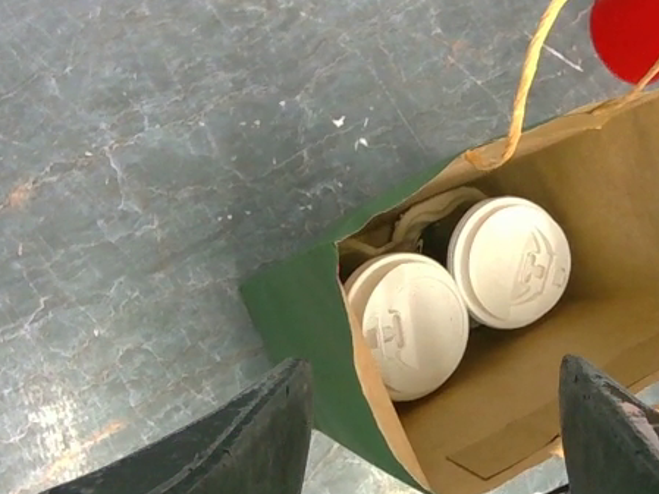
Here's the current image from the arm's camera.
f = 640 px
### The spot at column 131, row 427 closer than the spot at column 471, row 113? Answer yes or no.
yes

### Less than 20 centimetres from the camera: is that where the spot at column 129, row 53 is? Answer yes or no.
no

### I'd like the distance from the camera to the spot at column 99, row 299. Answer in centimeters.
46.7 centimetres

